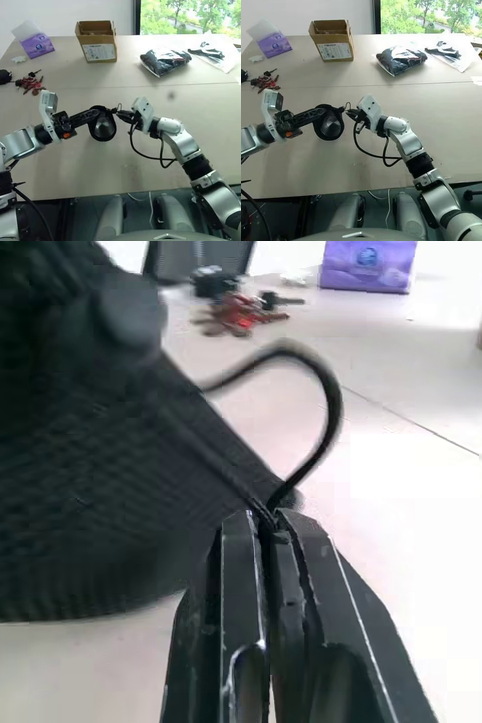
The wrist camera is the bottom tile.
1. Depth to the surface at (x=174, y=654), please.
I'd estimate 6.0 centimetres.
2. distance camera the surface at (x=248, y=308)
The depth is 42.6 centimetres.
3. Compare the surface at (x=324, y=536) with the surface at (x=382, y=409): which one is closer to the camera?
The surface at (x=324, y=536), by the look of it.
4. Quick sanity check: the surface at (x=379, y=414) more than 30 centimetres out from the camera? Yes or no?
No
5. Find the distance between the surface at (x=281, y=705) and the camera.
6.3 centimetres, roughly.
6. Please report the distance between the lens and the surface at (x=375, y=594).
Maybe 6.9 centimetres.
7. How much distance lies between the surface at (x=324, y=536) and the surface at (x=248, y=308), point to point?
About 39.9 centimetres apart.
